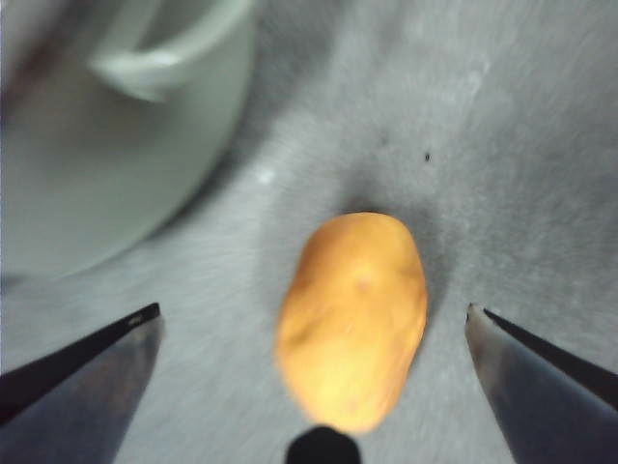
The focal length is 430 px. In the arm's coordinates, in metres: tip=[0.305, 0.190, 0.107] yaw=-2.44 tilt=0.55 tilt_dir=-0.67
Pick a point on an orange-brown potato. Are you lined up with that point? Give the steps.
Orange-brown potato: pixel (352, 314)
Where the gripper would land: (326, 312)
Offset right in the image: about 0.011 m
Offset up in the image: about 0.000 m
Image right, in the arm's axes = (cos(yaw), sin(yaw)) = (cos(-2.44), sin(-2.44)) = (-0.764, -0.645)
Image up, in the arm's axes = (-sin(yaw), cos(yaw)) = (0.645, -0.764)
Move = offset right * image right + offset up * image up = 0.011 * (-0.764, -0.645) + 0.000 * (0.645, -0.764) = (-0.008, -0.007) m
New position = tip + move = (0.305, 0.190) + (-0.008, -0.007) = (0.297, 0.183) m
Distance to move = sqrt((-0.008)^2 + (-0.007)^2) = 0.011 m
Lined up (within 0.02 m)? 0.011 < 0.02, so yes
